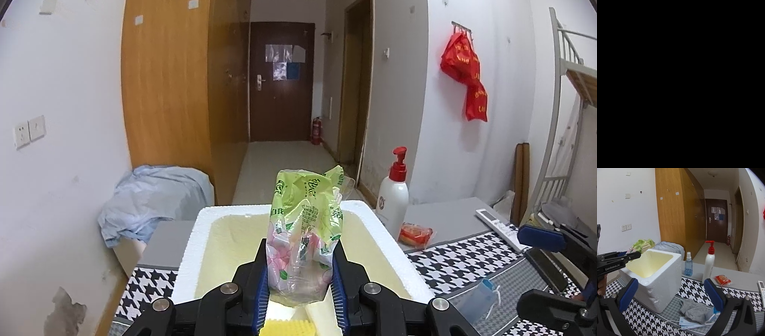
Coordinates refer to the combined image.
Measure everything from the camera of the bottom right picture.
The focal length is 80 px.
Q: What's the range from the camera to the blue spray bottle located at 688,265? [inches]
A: About 15 in
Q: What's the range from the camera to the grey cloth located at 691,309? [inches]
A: About 8 in
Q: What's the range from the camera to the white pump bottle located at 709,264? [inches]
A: About 11 in
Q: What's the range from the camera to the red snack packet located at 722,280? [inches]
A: About 12 in
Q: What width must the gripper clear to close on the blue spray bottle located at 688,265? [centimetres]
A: About 4 cm
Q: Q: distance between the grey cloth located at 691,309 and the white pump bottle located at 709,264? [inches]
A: About 7 in
